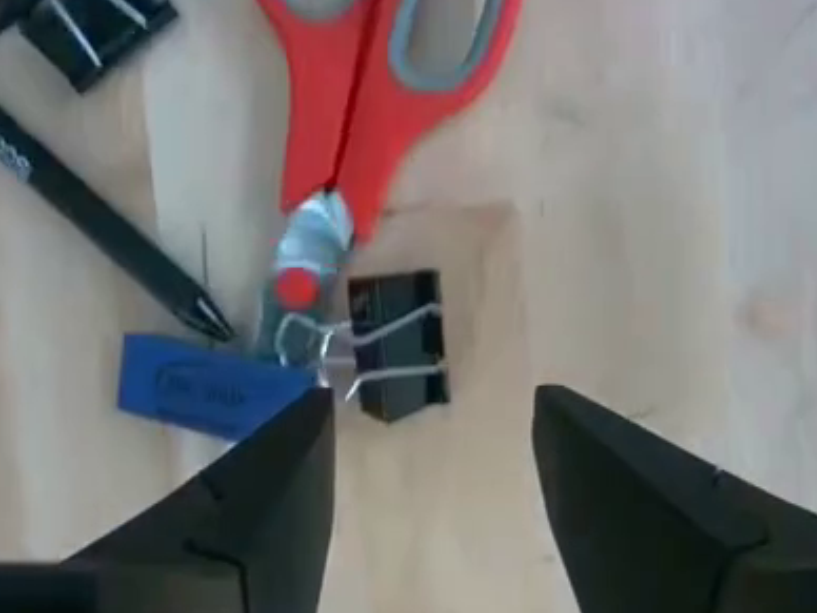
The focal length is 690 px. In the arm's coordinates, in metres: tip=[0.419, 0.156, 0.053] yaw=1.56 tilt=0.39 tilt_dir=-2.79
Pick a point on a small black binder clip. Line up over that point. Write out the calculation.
Small black binder clip: at (399, 348)
Going straight down, the gripper lands at: (462, 382)
Offset right in the image ≈ -0.014 m
Offset up in the image ≈ 0.009 m
Image right, in the arm's axes = (cos(yaw), sin(yaw)) = (cos(1.56), sin(1.56)) = (0.011, 1.000)
Image up, in the arm's axes = (-sin(yaw), cos(yaw)) = (-1.000, 0.011)
Move = offset right * image right + offset up * image up = -0.014 * (0.011, 1.000) + 0.009 * (-1.000, 0.011) = (-0.009, -0.014) m
Target = tip + move = (0.419, 0.156) + (-0.009, -0.014) = (0.410, 0.142) m
Length of the move = sqrt((-0.009)^2 + (-0.014)^2) = 0.017 m
Already lined up (within 0.02 m)? 0.017 < 0.02, so yes
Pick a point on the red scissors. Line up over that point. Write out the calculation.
Red scissors: at (369, 57)
Going straight down, the gripper lands at: (462, 382)
Offset right in the image ≈ -0.022 m
Offset up in the image ≈ 0.076 m
Image right, in the arm's axes = (cos(yaw), sin(yaw)) = (cos(1.56), sin(1.56)) = (0.011, 1.000)
Image up, in the arm's axes = (-sin(yaw), cos(yaw)) = (-1.000, 0.011)
Move = offset right * image right + offset up * image up = -0.022 * (0.011, 1.000) + 0.076 * (-1.000, 0.011) = (-0.076, -0.021) m
Target = tip + move = (0.419, 0.156) + (-0.076, -0.021) = (0.343, 0.135) m
Length of the move = sqrt((-0.076)^2 + (-0.021)^2) = 0.079 m
Already lined up (within 0.02 m)? 0.079 >= 0.02, so no
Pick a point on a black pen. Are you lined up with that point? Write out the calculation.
Black pen: at (11, 150)
Going straight down, the gripper lands at: (462, 382)
Offset right in the image ≈ -0.110 m
Offset up in the image ≈ 0.057 m
Image right, in the arm's axes = (cos(yaw), sin(yaw)) = (cos(1.56), sin(1.56)) = (0.011, 1.000)
Image up, in the arm's axes = (-sin(yaw), cos(yaw)) = (-1.000, 0.011)
Move = offset right * image right + offset up * image up = -0.110 * (0.011, 1.000) + 0.057 * (-1.000, 0.011) = (-0.058, -0.109) m
Target = tip + move = (0.419, 0.156) + (-0.058, -0.109) = (0.361, 0.047) m
Length of the move = sqrt((-0.058)^2 + (-0.109)^2) = 0.123 m
Lined up (within 0.02 m)? 0.123 >= 0.02, so no
